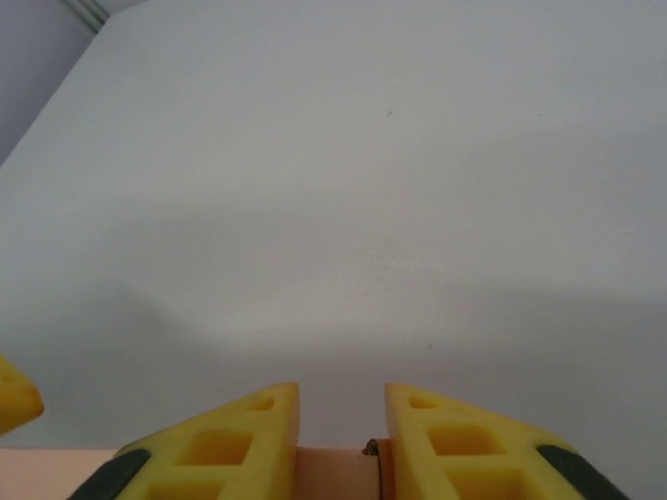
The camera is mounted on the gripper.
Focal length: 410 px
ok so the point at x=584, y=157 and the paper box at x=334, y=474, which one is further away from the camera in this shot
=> The point at x=584, y=157.
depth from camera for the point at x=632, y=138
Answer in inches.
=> 7.8 inches.
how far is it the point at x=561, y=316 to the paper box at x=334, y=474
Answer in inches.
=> 5.3 inches.
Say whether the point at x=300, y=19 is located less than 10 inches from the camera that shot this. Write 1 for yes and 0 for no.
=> 0
